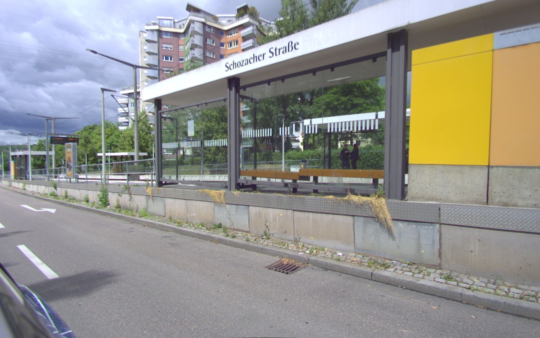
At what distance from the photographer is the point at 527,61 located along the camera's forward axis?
124 inches

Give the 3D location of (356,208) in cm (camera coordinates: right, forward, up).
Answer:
(144, 445, -62)

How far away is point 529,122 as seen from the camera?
10.4 ft

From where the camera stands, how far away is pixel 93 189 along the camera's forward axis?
12592 mm

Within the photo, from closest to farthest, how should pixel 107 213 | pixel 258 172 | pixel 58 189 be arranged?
1. pixel 258 172
2. pixel 107 213
3. pixel 58 189

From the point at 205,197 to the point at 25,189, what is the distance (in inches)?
1065

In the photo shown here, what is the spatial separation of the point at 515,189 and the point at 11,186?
4286 cm

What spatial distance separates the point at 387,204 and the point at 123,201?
949cm

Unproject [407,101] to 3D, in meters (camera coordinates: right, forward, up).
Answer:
(2.05, 4.06, 0.94)

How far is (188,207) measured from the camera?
7.52m

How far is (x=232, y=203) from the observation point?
6.36 m

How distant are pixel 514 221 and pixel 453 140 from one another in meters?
1.11

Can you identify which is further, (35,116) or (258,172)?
(35,116)

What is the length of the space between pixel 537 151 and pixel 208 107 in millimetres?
8939

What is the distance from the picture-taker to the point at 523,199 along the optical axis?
126 inches

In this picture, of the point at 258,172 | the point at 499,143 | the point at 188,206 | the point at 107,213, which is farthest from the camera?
the point at 107,213

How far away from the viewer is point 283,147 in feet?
63.8

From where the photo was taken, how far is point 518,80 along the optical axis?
320cm

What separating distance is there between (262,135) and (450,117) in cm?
338

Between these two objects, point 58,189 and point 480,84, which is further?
point 58,189

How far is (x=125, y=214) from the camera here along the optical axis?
9.31 meters

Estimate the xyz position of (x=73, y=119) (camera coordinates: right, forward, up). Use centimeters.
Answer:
(-3032, 4416, 736)

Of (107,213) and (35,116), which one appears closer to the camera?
(107,213)
